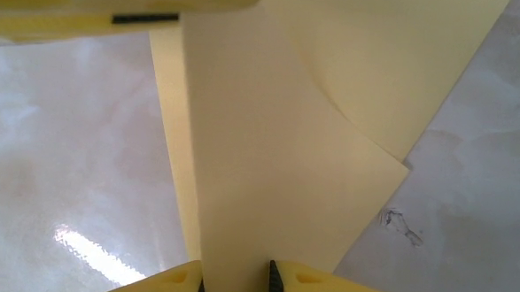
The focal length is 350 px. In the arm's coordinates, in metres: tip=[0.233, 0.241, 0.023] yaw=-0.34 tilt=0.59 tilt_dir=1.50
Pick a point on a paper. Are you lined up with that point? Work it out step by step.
Paper: pixel (291, 182)
Going straight down, the gripper lands at: (246, 271)
Error right in the picture ≈ 0.013 m
Error up in the picture ≈ 0.026 m
Picture right, in the arm's axes = (cos(yaw), sin(yaw)) = (cos(-0.34), sin(-0.34)) = (0.943, -0.333)
Picture up, in the arm's axes = (-sin(yaw), cos(yaw)) = (0.333, 0.943)
Move = error right · picture right + error up · picture up = 0.013 · (0.943, -0.333) + 0.026 · (0.333, 0.943) = (0.021, 0.020) m
New position = tip + move = (0.233, 0.241) + (0.021, 0.020) = (0.254, 0.261) m
Length of the move = √(0.021² + 0.020²) = 0.029 m
Lined up (within 0.02 m)? 0.029 ≥ 0.02, so no
